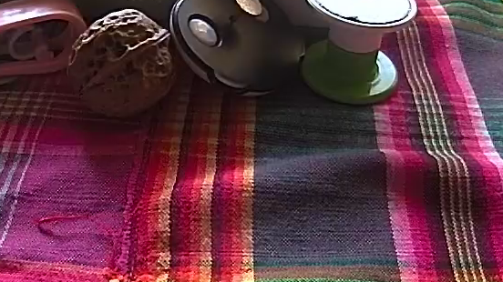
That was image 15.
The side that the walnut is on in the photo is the left.
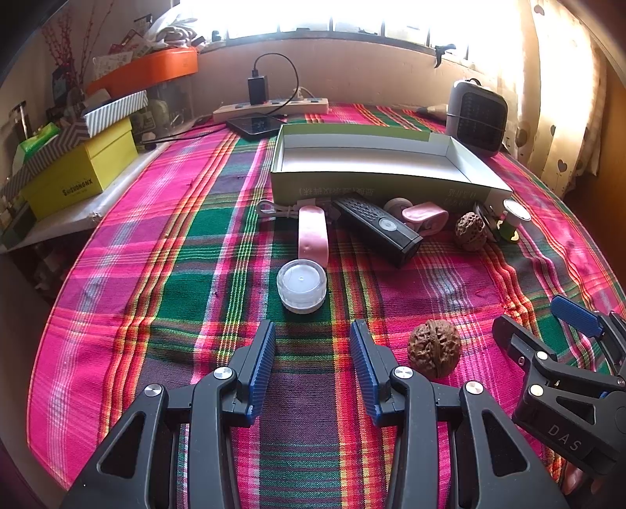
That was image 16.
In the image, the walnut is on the right.
